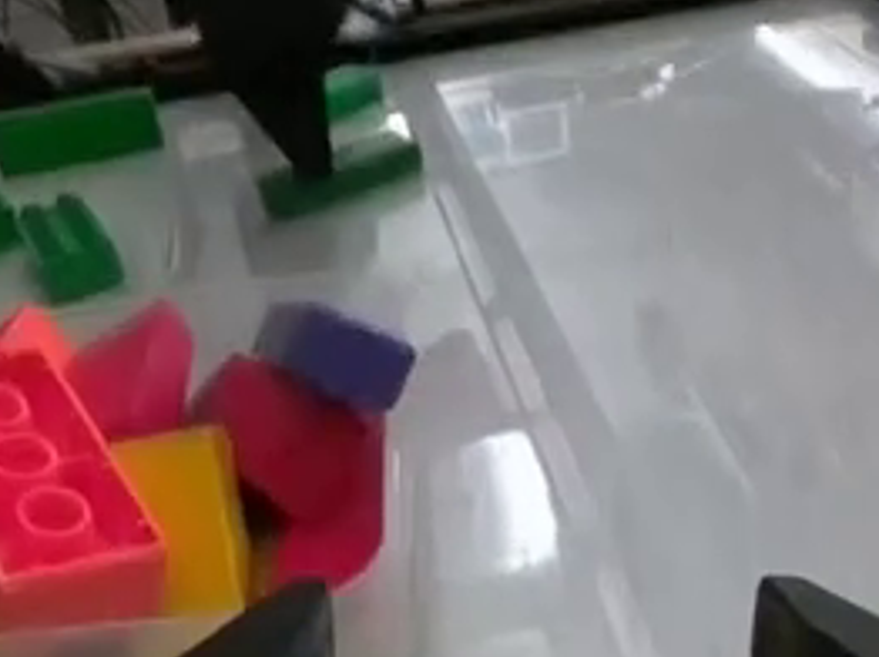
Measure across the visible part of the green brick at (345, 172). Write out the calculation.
Physical size ~ 7.8 cm
Edge pixels: (263, 202), (418, 147)
Apparent size = sqrt((418 - 263)**2 + (202 - 147)**2) = 164 px
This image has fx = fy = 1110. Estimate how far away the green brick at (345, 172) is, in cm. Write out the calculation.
Distance = focal length * physical size / apparent size = 1110 * 7.8 / 164 = 52.8 cm
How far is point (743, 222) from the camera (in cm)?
43.5
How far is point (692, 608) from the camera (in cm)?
26.7
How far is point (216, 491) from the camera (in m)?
0.228
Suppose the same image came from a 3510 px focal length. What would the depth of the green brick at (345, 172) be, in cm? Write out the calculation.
Distance = focal length * physical size / apparent size = 3510 * 7.8 / 164 = 166.9 cm
